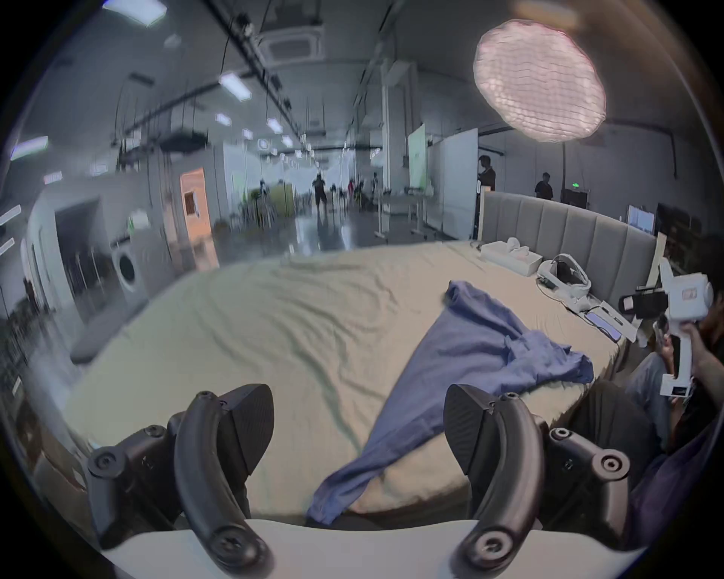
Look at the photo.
What's the depth of the point at (397, 223) in this frame in centimetres?
=> 486.7 cm
What's the depth of the point at (465, 153) in this frame in centimetres?
=> 255.7 cm
What's the depth of the point at (304, 339) in this frame in centimetres?
=> 49.2 cm
What's the depth of the point at (245, 420) in this frame in centimetres?
=> 7.1 cm
What's the depth of the point at (503, 320) in this frame in centimetres?
=> 49.0 cm
What's the depth of the point at (362, 271) in this frame in centimetres?
=> 86.8 cm
The point at (304, 339) to the point at (503, 320), how far in centimetres?
=> 51.4 cm
Depth to the point at (412, 365), please. (in centimetres)
=> 39.7 cm
